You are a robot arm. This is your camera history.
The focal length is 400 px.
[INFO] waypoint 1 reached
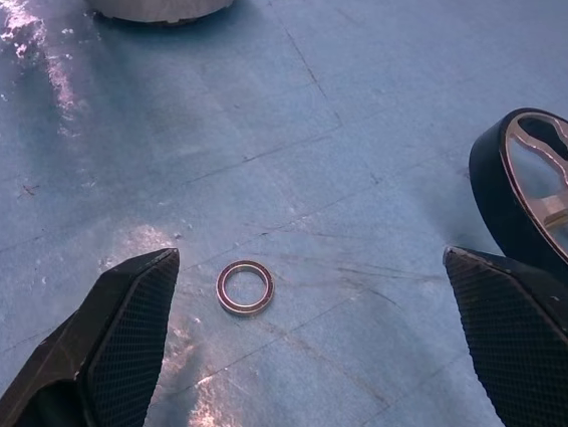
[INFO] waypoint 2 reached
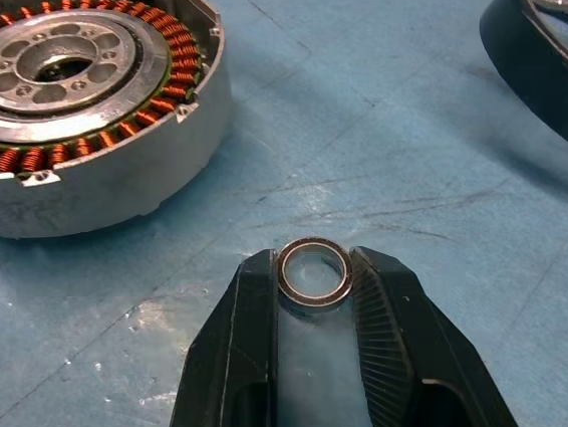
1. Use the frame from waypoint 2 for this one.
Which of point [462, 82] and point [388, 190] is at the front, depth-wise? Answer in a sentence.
It looks like point [388, 190] is nearer.
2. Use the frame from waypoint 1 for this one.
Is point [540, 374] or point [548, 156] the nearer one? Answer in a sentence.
The closer one is point [540, 374].
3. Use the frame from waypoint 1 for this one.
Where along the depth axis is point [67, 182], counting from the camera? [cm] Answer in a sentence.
Its depth is about 15.5 cm.
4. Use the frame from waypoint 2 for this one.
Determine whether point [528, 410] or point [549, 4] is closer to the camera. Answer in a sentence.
Point [528, 410] is nearer the lens.
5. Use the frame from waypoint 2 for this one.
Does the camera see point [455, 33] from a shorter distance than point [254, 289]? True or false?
False.
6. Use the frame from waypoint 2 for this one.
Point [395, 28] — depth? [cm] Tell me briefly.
17.3 cm, roughly.
